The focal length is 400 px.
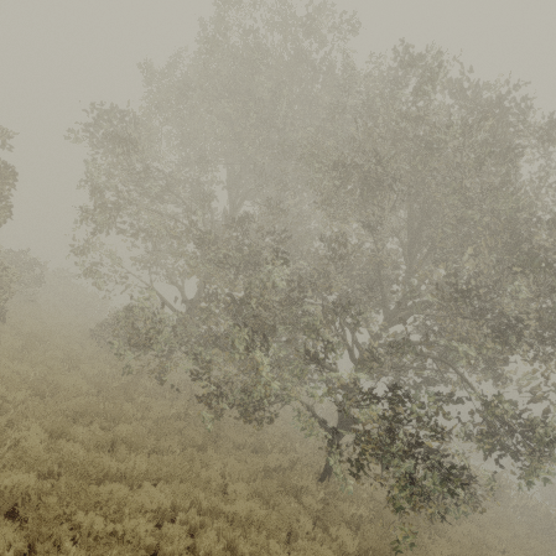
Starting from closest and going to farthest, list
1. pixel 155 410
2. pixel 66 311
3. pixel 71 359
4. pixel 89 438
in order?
pixel 89 438
pixel 155 410
pixel 71 359
pixel 66 311

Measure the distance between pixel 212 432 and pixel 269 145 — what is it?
1047cm

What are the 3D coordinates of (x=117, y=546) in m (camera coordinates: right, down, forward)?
(-2.24, 3.74, 5.21)

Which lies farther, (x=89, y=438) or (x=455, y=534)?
(x=455, y=534)

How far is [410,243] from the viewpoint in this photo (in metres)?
12.8

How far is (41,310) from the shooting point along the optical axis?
20.4m

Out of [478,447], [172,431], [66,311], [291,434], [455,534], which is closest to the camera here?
[478,447]

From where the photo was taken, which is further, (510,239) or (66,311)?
(66,311)

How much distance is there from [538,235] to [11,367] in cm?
1333

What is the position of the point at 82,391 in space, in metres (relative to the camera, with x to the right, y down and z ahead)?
(-5.50, 3.21, 10.66)

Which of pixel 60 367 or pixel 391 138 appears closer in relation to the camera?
pixel 391 138

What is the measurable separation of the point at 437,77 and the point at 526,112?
12.6 feet

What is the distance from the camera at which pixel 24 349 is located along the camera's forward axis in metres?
12.5

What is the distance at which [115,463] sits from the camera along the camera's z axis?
24.2ft

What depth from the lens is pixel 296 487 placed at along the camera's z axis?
10430 millimetres

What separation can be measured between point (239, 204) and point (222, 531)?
463 inches

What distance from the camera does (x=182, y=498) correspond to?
24.6ft

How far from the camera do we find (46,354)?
1299 centimetres

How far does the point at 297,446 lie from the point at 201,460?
516 centimetres

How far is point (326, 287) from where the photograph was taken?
11.2 meters

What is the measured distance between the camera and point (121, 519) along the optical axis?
6070 mm

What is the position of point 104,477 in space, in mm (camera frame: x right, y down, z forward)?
(-3351, 3858, 7280)

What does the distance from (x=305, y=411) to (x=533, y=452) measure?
18.0 feet
